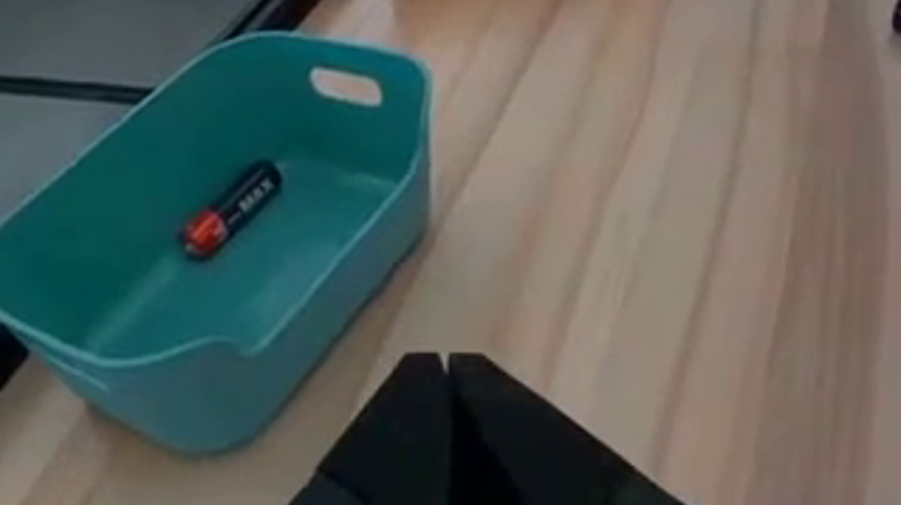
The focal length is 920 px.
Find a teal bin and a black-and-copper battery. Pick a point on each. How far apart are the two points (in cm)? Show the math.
Teal bin: at (199, 368), depth ≈ 25.0 cm
Black-and-copper battery: at (218, 224), depth ≈ 35.2 cm
Gap in the image plane ≈ 4.2 cm
Depth gap = 35.2 − 25.0 = 10.2 cm
Total distance = √(gap in the image plane² + depth gap²) = √(4.2² + 10.2²) = 11.0 cm
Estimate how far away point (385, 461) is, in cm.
7.5
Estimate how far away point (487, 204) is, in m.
0.343
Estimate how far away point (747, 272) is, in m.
0.293
